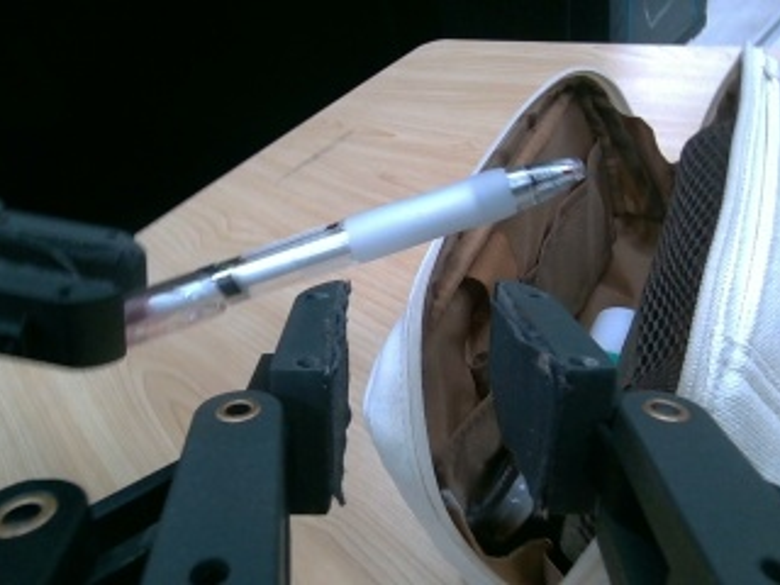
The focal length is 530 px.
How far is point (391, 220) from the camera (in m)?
0.121
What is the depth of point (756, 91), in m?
0.158
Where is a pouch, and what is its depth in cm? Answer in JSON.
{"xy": [676, 240], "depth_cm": 17.8}
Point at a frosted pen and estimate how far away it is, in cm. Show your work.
Pixel: (498, 191)
Endpoints: (344, 220), (358, 262)
Span in the image = √((358 − 344)² + (262 − 220)²) = 44 px
Physical span ≈ 1.0 cm
Distance = focal length × physical span / span in the image = 530 × 1.0 / 44 = 12.0 cm
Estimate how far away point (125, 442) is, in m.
0.288
